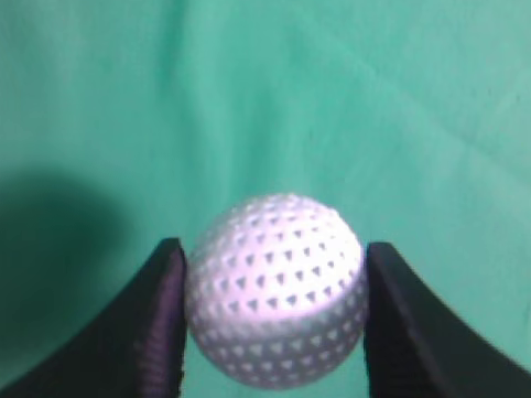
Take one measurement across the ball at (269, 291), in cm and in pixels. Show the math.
Physical size ≈ 3.5 cm
Endpoints: (185, 291), (367, 291)
Apparent size = 367 − 185 = 182 px
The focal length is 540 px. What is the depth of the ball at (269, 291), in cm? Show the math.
Distance from the camera = focal length × physical size ÷ apparent size = 540 × 3.5 ÷ 182 = 10.4 cm
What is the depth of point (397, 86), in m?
0.25
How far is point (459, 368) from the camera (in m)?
0.07
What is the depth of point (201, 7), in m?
0.26
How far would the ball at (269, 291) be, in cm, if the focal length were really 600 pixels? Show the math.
Distance from the camera = focal length × physical size ÷ apparent size = 600 × 3.5 ÷ 182 = 11.5 cm
